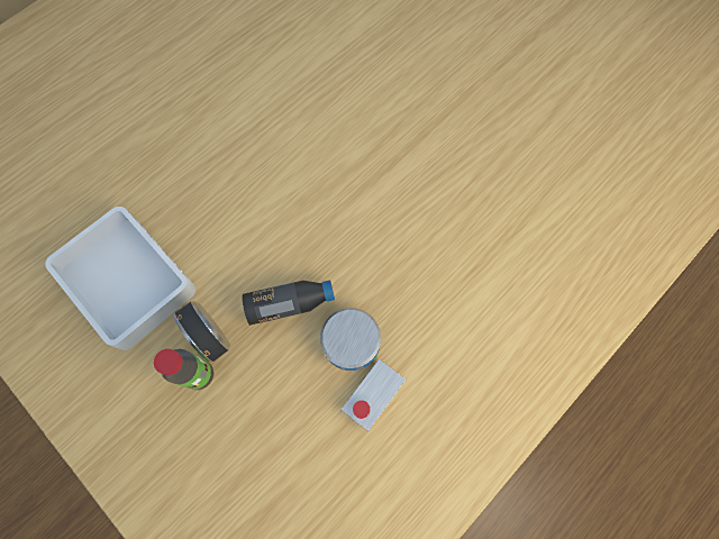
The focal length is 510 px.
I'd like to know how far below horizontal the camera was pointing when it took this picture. Roughly 71 degrees
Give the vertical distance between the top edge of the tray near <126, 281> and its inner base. Roughly 32 mm
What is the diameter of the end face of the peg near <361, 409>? Roughly 23 mm
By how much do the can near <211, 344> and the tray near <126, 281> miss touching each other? Roughly 24 mm
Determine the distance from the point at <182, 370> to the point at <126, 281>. Roughly 220 mm
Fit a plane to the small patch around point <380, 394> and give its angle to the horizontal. Roughly 0 degrees
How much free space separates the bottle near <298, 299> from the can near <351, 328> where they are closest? Roughly 18 mm
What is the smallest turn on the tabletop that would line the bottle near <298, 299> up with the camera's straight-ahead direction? Roughly 78 degrees
